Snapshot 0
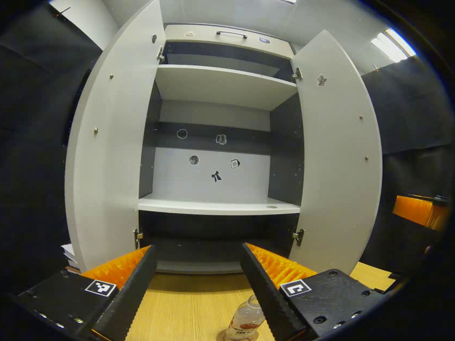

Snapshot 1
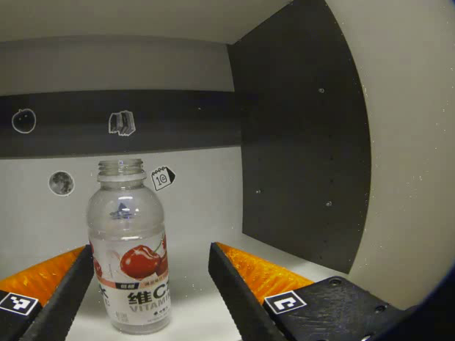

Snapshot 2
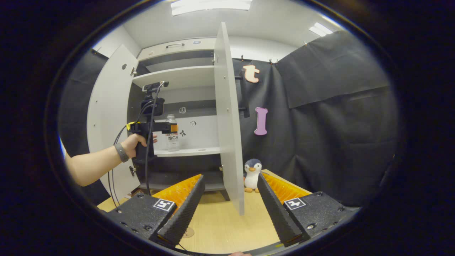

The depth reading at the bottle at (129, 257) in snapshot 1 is 13.9 cm.
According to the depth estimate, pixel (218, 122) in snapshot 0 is 66.0 cm from the camera.
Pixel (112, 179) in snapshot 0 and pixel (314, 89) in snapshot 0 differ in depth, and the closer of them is pixel (112, 179) in snapshot 0.
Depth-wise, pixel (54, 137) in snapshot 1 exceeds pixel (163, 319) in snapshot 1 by 8.9 cm.
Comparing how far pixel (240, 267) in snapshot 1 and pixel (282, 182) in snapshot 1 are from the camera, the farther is pixel (282, 182) in snapshot 1.
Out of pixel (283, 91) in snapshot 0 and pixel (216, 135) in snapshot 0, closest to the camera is pixel (283, 91) in snapshot 0.
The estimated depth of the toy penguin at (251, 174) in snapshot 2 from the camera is 68.2 cm.
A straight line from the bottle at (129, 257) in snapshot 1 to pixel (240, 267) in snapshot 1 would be 7.4 cm long.
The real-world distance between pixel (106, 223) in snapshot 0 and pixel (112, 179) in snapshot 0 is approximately 7.6 cm.
